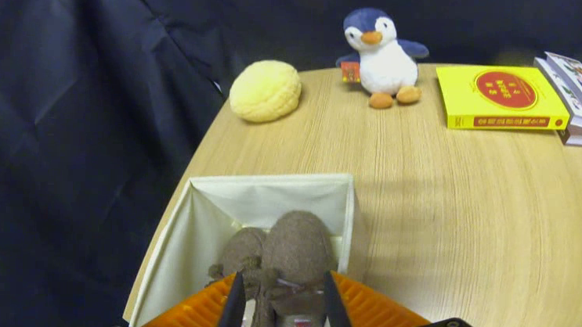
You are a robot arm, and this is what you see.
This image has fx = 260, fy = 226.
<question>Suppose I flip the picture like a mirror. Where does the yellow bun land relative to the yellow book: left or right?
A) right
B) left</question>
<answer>A</answer>
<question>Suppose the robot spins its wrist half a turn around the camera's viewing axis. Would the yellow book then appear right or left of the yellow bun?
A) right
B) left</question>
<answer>B</answer>
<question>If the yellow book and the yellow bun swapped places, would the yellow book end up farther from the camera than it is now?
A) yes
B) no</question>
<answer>A</answer>
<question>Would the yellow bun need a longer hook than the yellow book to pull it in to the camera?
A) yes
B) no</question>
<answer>A</answer>
